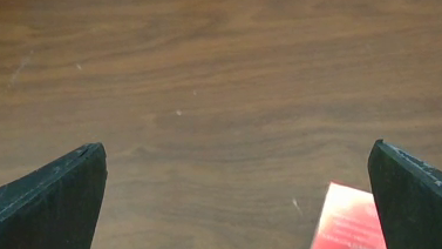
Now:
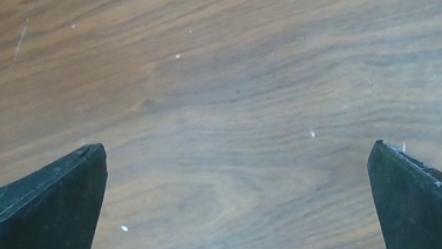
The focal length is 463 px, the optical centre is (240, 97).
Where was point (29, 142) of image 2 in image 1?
[5, 169]
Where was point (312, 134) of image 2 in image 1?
[294, 202]
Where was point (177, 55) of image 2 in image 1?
[178, 112]
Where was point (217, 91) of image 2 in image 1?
[211, 150]
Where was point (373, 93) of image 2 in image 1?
[352, 174]
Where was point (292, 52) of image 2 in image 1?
[285, 127]
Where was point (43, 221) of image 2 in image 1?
on the gripper
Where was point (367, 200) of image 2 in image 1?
out of view
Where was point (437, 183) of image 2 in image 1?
on the gripper
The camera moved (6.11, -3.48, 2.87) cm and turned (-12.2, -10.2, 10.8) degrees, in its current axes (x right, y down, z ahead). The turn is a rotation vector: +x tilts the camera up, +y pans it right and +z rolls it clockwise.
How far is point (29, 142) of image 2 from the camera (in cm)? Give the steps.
Same point in image 1: (5, 169)
Lens distortion: small
Corrected for the turn = (5, 169) rotated by (12.2, 10.2, -10.8) degrees = (111, 100)
Shift in x = 111 − 29 = 82 px
Pixels from centre = 111 − 240 = -129 px
Depth = (focal length × move right − pixels from centre × move ahead) ÷ shift = (463 × 6.11 − (-129) × 2.87) ÷ 82 = (2828.93 − (-370.23)) ÷ 82 = 3199.16 ÷ 82 = 39.0 cm
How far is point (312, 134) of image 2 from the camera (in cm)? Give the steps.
Same point in image 1: (294, 202)
Lens distortion: small
Corrected for the turn = (294, 202) rotated by (12.2, 10.2, -10.8) degrees = (388, 84)
Shift in x = 388 − 312 = 76 px
Pixels from centre = 388 − 240 = 148 px
Depth = (focal length × move right − pixels from centre × move ahead) ÷ shift = (463 × 6.11 − 148 × 2.87) ÷ 76 = (2828.93 − 424.76) ÷ 76 = 2404.17 ÷ 76 = 31.6 cm
